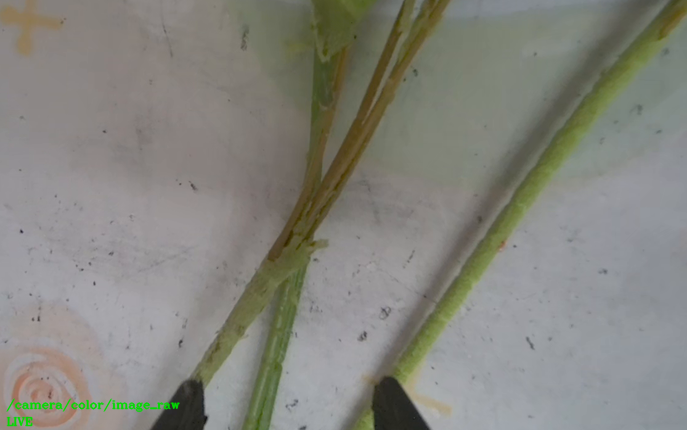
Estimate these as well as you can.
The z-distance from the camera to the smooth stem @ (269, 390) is 0.158 m.
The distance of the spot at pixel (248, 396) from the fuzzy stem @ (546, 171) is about 0.129 m.
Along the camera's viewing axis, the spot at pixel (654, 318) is 0.161 m out.
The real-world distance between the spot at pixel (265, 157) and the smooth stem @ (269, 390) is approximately 0.081 m.
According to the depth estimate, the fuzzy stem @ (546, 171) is 0.149 m from the camera.
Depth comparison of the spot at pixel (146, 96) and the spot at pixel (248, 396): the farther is the spot at pixel (248, 396).
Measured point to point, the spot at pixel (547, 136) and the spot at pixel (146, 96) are 0.139 m apart.
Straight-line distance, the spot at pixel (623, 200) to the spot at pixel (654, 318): 0.040 m.
